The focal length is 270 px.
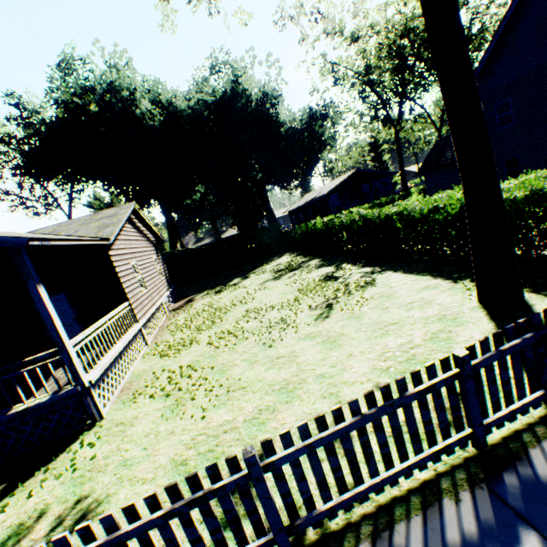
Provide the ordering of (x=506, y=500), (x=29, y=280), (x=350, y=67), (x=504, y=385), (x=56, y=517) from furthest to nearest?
(x=350, y=67) > (x=29, y=280) > (x=56, y=517) > (x=504, y=385) > (x=506, y=500)

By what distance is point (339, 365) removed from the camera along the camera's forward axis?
584cm

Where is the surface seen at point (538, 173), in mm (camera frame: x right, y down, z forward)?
(7171, -2722, 7414)

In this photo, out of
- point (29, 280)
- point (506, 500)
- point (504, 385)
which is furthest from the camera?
point (29, 280)

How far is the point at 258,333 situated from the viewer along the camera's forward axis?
888 cm

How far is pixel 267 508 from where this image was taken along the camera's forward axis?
2680 millimetres

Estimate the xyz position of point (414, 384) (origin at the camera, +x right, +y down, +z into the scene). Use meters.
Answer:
(1.54, 1.22, 3.00)

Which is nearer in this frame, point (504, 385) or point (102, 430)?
point (504, 385)

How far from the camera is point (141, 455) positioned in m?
5.04

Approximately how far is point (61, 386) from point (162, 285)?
11573mm

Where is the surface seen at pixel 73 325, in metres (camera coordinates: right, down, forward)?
(-7.93, 2.05, 10.82)

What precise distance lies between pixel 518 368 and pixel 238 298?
12488mm

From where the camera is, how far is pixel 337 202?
38.3m

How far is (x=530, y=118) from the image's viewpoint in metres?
16.3

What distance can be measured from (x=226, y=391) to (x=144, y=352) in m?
6.20

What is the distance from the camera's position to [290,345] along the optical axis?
24.5 ft

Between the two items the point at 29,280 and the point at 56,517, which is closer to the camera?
the point at 56,517

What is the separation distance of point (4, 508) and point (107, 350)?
12.8 feet

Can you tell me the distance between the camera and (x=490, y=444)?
3262 millimetres

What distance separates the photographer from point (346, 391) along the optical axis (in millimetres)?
4992

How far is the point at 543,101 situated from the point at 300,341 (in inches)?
799

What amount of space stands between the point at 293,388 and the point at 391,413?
2.85m

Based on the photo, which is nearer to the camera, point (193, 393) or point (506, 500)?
point (506, 500)
